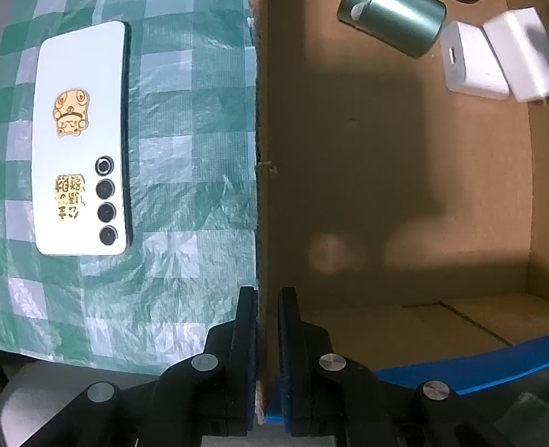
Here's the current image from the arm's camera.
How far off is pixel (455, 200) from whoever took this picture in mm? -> Pixel (455, 200) is at a depth of 212mm.
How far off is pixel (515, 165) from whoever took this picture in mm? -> Pixel (515, 165) is at a depth of 213mm.
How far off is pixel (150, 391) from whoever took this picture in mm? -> Pixel (150, 391) is at a depth of 74mm.
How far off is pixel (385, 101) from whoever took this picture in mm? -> Pixel (385, 101) is at a depth of 204mm.
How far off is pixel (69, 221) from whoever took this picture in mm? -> Pixel (69, 221) is at a depth of 195mm.
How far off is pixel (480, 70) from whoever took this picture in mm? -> Pixel (480, 70) is at a depth of 177mm.
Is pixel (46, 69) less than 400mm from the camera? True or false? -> True
